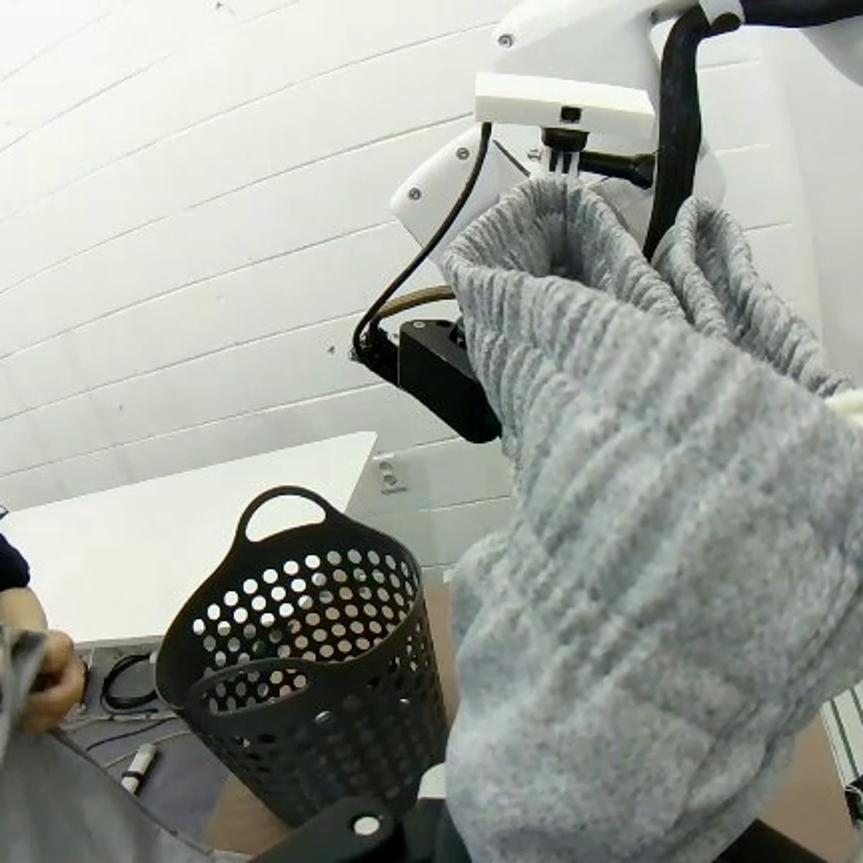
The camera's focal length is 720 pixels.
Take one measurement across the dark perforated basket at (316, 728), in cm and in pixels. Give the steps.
Actual span: about 23.5 cm
Edge pixels: (248, 783), (400, 546)
Span in the image = sqrt((400 - 248)^2 + (783 - 546)^2) = 282 px
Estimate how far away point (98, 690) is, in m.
2.447
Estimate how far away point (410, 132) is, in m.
1.555
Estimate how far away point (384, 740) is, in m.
0.556
